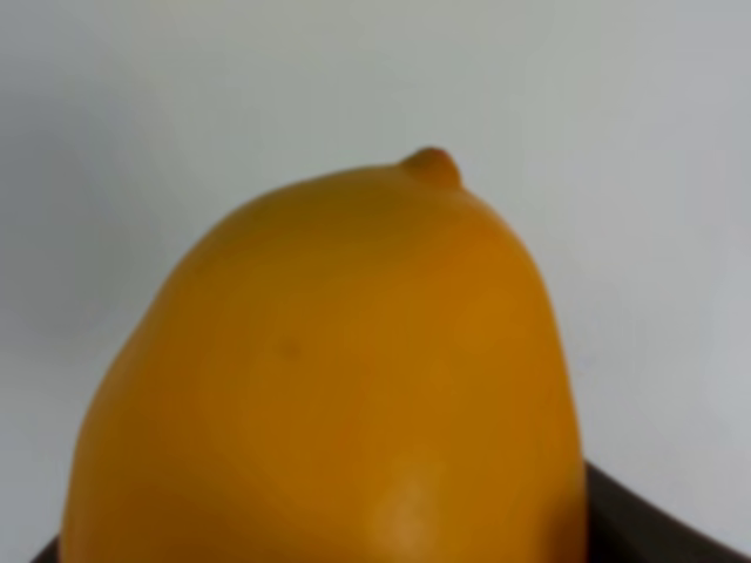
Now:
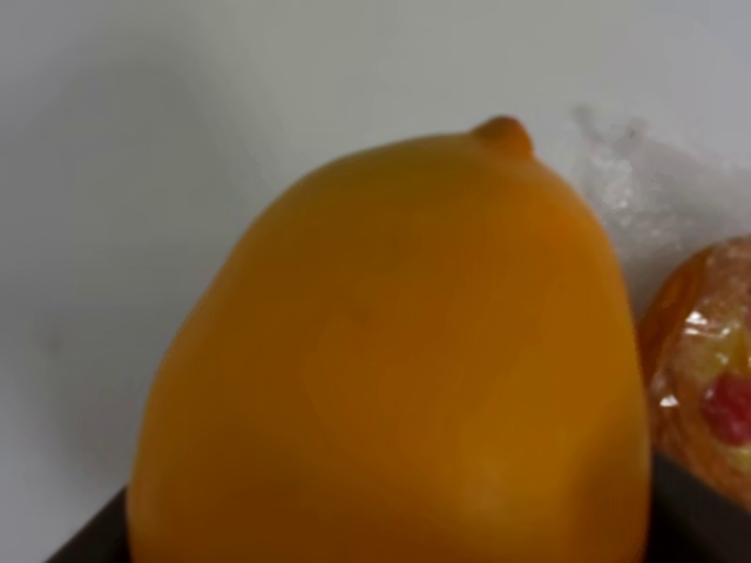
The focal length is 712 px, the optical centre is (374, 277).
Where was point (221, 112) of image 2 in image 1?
[49, 281]
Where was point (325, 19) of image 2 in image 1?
[85, 205]
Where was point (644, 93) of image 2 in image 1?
[280, 176]
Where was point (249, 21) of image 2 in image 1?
[47, 224]
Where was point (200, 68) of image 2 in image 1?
[31, 261]
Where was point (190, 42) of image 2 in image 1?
[21, 248]
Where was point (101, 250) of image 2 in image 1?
[17, 380]
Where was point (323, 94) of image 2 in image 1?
[99, 249]
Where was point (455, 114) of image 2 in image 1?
[175, 232]
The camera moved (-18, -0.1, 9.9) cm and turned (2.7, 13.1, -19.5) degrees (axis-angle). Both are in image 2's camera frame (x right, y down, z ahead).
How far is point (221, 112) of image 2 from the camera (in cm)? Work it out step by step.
Match in image 1: (49, 281)
Lens distortion: small
Without the rotation = (49, 281) rotated by (-2.7, -13.1, 19.5) degrees = (-155, 163)
Parallax in x = -155 − 221 = -376 px
Pixels from centre = -155 − 374 = -529 px
Depth = (focal length × move right − pixels from centre × move ahead) ÷ parallax = (712 × (-18) − (-529) × 9.9) ÷ (-376) = (-12816 − (-5237.1)) ÷ (-376) = -7578.9 ÷ (-376) = 20.2 cm
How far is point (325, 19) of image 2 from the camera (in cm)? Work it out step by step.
Match in image 1: (85, 205)
Lens distortion: small
Without the rotation = (85, 205) rotated by (-2.7, -13.1, 19.5) degrees = (-79, 99)
Parallax in x = -79 − 325 = -404 px
Pixels from centre = -79 − 374 = -453 px
Depth = (focal length × move right − pixels from centre × move ahead) ÷ parallax = (712 × (-18) − (-453) × 9.9) ÷ (-404) = (-12816 − (-4484.7)) ÷ (-404) = -8331.3 ÷ (-404) = 20.6 cm
